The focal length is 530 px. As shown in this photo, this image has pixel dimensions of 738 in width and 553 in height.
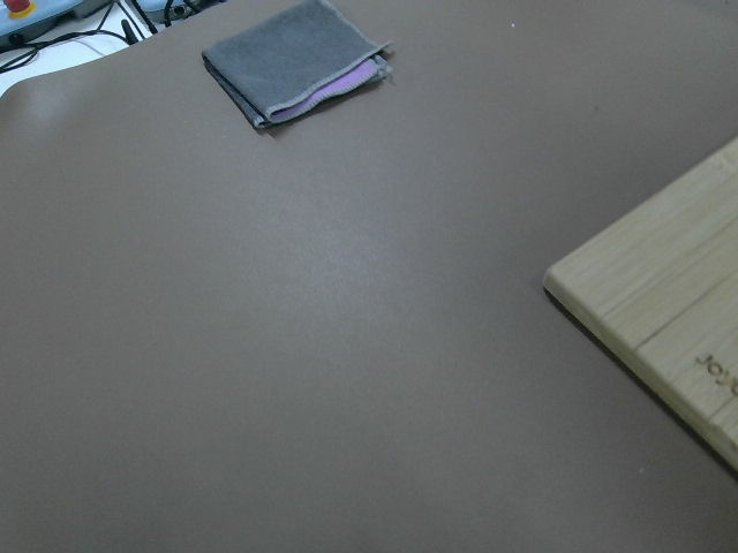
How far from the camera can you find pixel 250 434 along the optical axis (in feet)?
0.940

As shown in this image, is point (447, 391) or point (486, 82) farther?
point (486, 82)

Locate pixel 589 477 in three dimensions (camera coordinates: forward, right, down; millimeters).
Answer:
(259, 107, 99)

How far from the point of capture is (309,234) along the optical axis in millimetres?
358

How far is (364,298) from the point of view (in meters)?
0.327

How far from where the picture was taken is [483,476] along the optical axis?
0.264 m

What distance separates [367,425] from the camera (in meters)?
0.284

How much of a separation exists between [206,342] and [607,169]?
0.288 metres

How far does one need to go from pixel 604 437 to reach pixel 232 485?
19.1cm

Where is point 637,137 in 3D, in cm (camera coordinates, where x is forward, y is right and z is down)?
(37.9, 19.0, -9.8)

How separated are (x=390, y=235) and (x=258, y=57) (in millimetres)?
219

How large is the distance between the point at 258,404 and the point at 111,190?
214 mm

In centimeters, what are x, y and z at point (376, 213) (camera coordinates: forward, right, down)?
(36.3, 0.4, -4.2)

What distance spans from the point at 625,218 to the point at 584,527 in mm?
177

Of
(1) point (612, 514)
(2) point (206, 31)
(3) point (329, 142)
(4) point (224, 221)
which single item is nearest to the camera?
(1) point (612, 514)

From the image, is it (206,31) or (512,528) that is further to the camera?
(206,31)

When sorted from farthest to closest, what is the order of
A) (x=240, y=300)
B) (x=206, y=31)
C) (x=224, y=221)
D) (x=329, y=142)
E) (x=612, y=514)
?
(x=206, y=31) → (x=329, y=142) → (x=224, y=221) → (x=240, y=300) → (x=612, y=514)

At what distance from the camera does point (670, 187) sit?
33.2cm

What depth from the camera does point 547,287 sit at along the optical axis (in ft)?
1.023

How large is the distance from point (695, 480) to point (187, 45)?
510 mm

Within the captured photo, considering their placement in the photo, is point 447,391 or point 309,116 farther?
point 309,116

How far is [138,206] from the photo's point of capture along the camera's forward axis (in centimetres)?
38.6

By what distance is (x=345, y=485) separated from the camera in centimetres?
26.8
